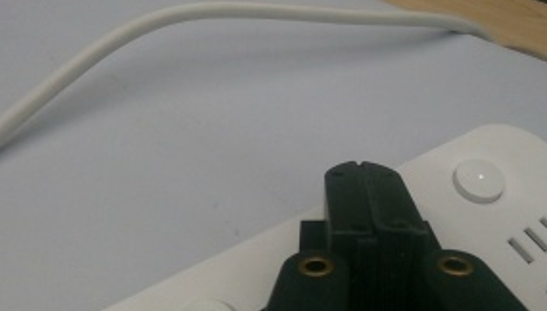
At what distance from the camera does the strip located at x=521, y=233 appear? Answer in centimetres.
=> approximately 10.3 centimetres
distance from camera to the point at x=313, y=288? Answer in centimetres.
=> approximately 6.4 centimetres
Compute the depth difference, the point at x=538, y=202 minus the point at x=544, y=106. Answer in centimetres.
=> approximately -6.8 centimetres
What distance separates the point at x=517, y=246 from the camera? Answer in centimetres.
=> approximately 10.1 centimetres
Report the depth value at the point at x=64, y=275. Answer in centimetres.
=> approximately 13.3 centimetres
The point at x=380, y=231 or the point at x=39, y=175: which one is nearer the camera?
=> the point at x=380, y=231
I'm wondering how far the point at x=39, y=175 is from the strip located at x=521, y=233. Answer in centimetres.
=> approximately 16.0 centimetres
